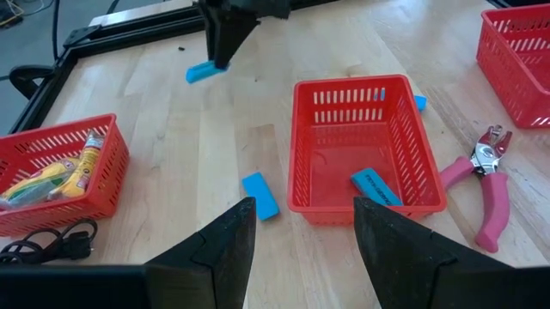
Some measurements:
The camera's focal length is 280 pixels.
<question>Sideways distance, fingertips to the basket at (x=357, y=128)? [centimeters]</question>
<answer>Maybe 8.1 centimeters to the right.</answer>
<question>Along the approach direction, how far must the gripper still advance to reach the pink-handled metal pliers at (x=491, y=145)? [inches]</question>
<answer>Roughly 6.3 inches ahead of the tips.</answer>
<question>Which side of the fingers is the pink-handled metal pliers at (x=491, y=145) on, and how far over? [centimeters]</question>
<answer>Roughly 19.7 centimeters to the right.</answer>
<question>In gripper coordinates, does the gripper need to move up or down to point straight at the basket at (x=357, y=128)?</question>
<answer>It's down.</answer>
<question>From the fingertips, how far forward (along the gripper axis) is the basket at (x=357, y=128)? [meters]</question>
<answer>That'd be 0.215 meters.</answer>
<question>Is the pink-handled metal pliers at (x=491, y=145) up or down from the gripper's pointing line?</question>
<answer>Move the gripper down.</answer>
